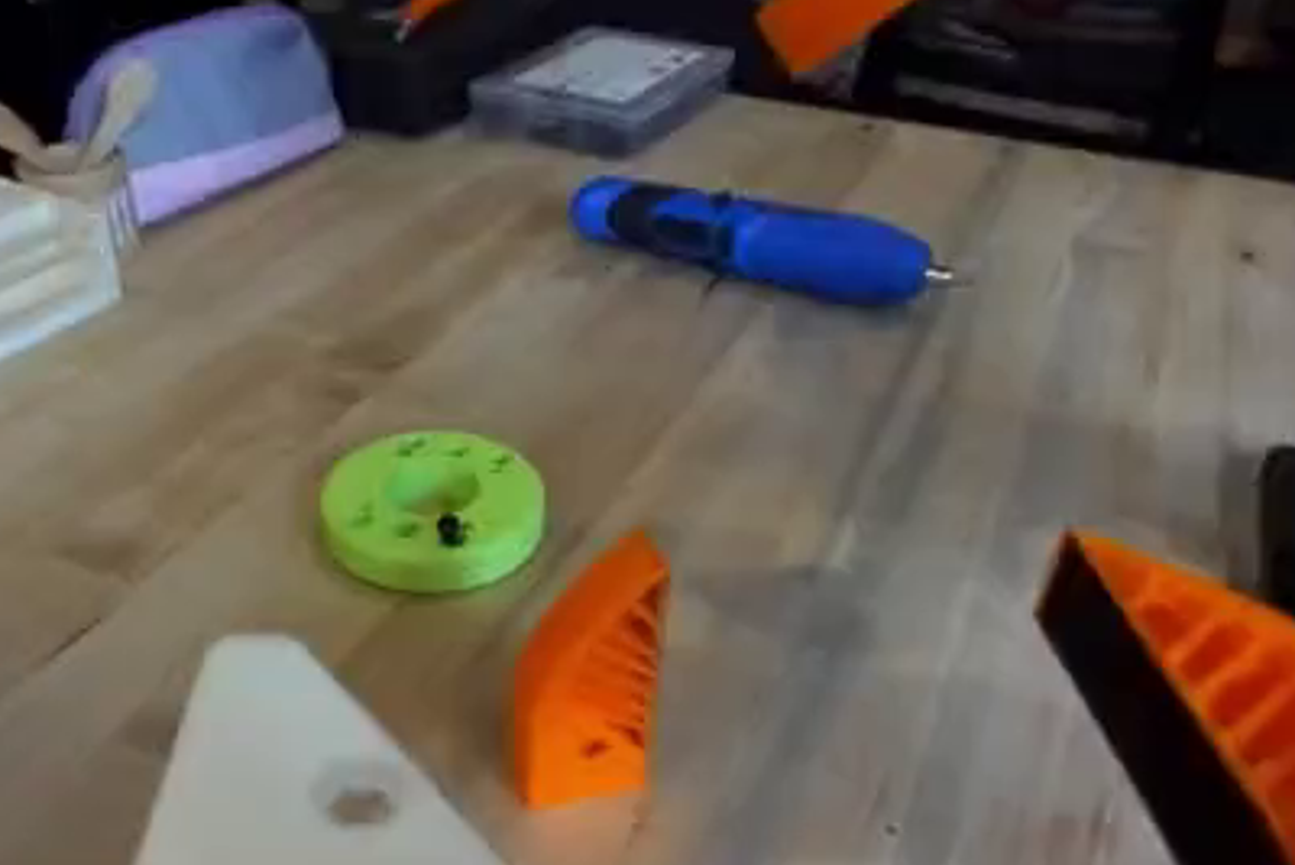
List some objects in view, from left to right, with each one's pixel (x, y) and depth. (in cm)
1. wooden spoon: [131, 89]; 64.6 cm
2. purple pouch: [244, 95]; 75.1 cm
3. green round disc: [416, 510]; 48.2 cm
4. clear plastic case: [597, 92]; 83.8 cm
5. blue electric screwdriver: [823, 254]; 62.9 cm

